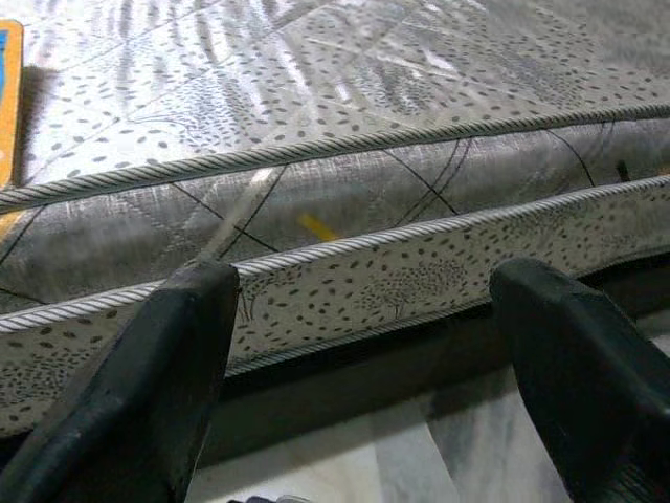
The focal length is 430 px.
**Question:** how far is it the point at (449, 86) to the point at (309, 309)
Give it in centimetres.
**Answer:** roughly 22 cm

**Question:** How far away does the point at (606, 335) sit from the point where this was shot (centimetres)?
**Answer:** Roughly 7 cm from the viewpoint.

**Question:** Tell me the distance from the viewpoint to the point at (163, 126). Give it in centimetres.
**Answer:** The depth is 29 cm.

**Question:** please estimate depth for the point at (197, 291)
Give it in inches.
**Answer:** Approximately 3 in.

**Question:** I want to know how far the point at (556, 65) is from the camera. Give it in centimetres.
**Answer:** Depth: 42 cm.

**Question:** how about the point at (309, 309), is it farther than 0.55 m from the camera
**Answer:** no

